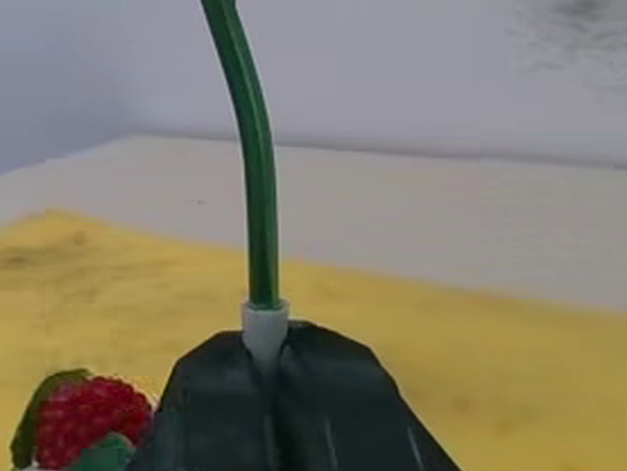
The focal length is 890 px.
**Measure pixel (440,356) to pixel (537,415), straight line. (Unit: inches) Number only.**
2.0

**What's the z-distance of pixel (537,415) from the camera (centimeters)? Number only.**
30.2

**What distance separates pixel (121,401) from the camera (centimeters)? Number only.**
13.4

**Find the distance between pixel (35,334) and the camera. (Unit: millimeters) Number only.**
391

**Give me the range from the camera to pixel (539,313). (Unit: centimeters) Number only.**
37.9

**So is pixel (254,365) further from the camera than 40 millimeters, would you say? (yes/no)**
yes

